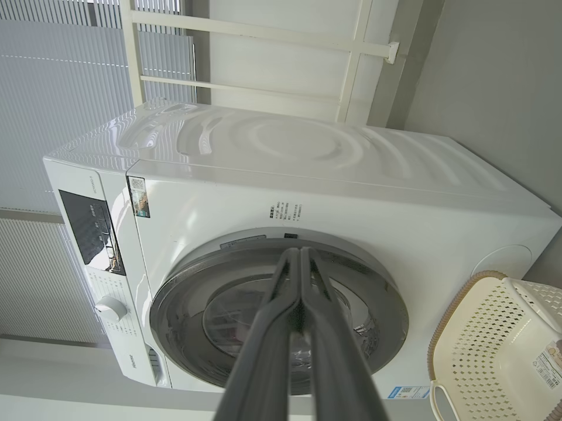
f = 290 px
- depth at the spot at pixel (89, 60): 4.4 ft
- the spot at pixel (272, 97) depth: 4.5 ft
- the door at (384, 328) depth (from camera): 1.7 ft
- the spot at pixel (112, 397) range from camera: 6.0 ft
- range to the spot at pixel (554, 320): 1.1 ft
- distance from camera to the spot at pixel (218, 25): 3.8 ft
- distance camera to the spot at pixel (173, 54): 4.4 ft
